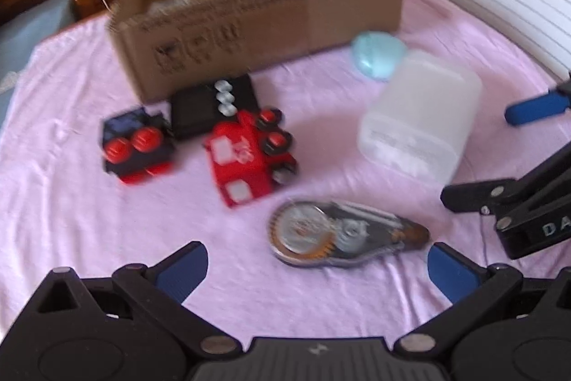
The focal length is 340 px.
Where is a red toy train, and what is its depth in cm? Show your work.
Pixel: (252, 160)
Edges: (212, 167), (292, 140)
Size in pixels = √((292 - 212)² + (167 - 140)²) = 84 px
True size ≈ 4.8 cm
Distance from the camera = focal length × true size / size in pixels = 340 × 4.8 / 84 = 19.4 cm
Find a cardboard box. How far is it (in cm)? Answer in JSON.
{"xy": [232, 30], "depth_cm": 23.8}
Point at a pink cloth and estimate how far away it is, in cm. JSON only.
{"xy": [50, 209], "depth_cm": 19.1}
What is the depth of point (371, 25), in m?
0.29
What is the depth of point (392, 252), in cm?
17.4
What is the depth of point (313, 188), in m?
0.20
